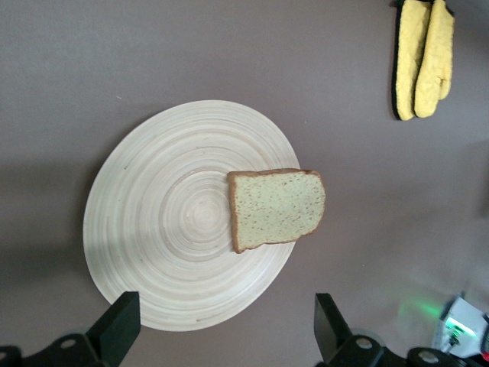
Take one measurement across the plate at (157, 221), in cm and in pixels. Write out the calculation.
Real size: about 29.1 cm
Edge pixels: (183, 330), (196, 101)
Apparent size = sqrt((196 - 183)^2 + (330 - 101)^2) = 229 px
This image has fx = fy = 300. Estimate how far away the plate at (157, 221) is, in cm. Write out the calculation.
Depth = focal length * real size / apparent size = 300 * 29.1 / 229 = 38.1 cm
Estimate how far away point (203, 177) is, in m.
0.385
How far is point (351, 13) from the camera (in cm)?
48.4
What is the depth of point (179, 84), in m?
0.351
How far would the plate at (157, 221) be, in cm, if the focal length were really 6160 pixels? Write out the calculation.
Depth = focal length * real size / apparent size = 6160 * 29.1 / 229 = 782.8 cm
